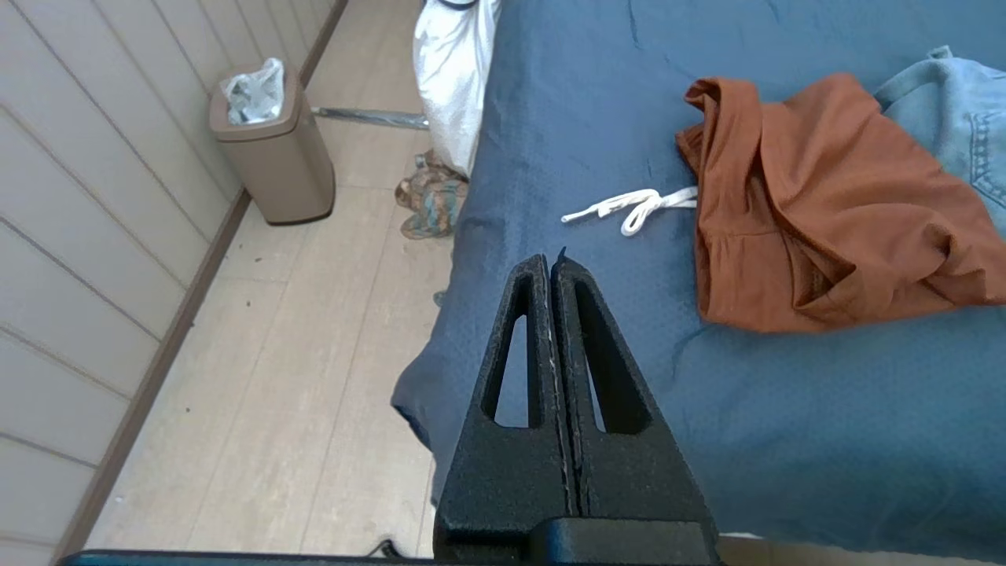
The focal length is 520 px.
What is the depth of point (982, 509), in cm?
44.1
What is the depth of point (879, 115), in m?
0.51
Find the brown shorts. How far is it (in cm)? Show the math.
Location: (825, 205)
Opposite edges: (696, 214), (960, 179)
Apparent span = sqrt((960 - 696)**2 + (214 - 179)**2) = 266 px
True span ~ 25.1 cm
Distance from the camera = focal length * true span / apparent span = 520 * 25.1 / 266 = 49.1 cm
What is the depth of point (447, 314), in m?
0.53
